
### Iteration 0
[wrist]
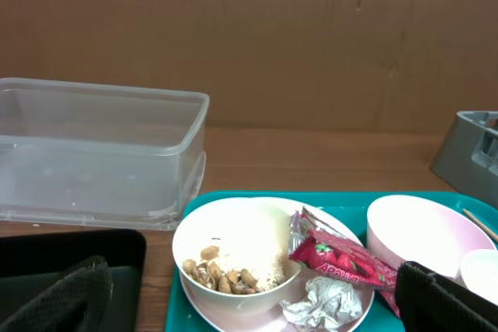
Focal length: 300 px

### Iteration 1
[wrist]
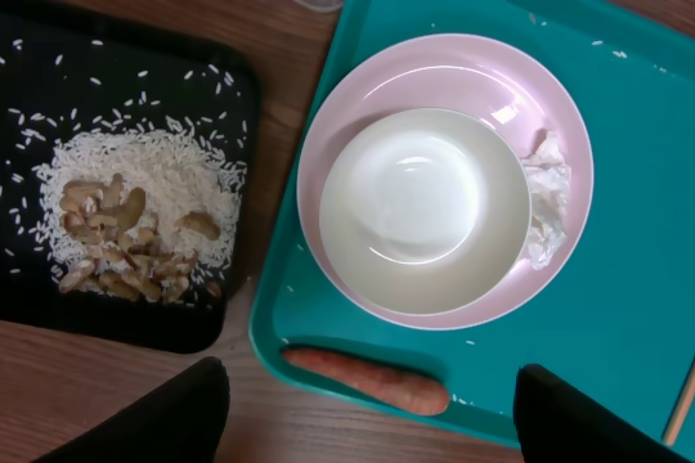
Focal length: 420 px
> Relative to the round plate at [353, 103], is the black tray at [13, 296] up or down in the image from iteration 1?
Down
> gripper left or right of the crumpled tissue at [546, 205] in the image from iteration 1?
Left
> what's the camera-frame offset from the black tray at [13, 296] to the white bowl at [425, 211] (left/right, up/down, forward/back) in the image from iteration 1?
28.1 centimetres right / 5.8 centimetres up / 0.4 centimetres back
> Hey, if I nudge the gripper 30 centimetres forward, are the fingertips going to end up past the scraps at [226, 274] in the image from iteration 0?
Yes
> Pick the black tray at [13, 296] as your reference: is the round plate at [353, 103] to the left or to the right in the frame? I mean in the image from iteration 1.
Right
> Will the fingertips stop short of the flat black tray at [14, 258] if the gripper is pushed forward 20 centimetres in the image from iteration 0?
No
